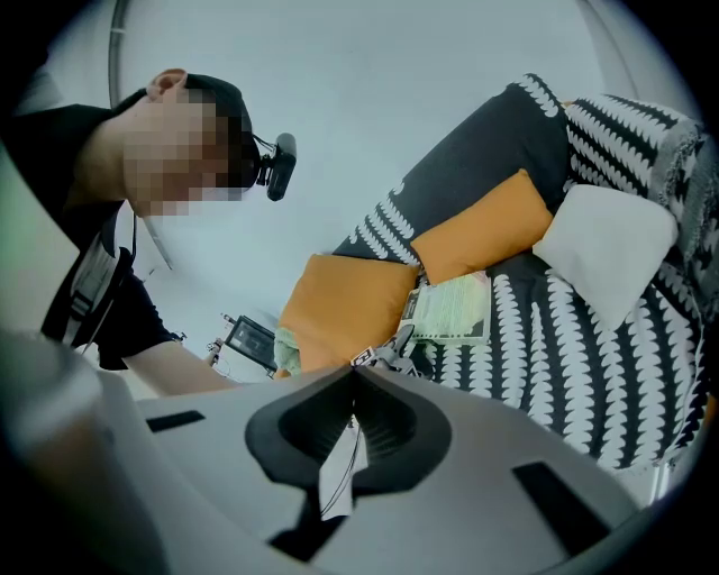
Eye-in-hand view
Measured in 3D, the distance from the point at <364, 275> to the point at <381, 331> is 21.8 centimetres.
The range from the camera to the point at <253, 348> is 166.0 centimetres.
The z-distance from the camera to the point at <398, 251> is 58.7 centimetres.
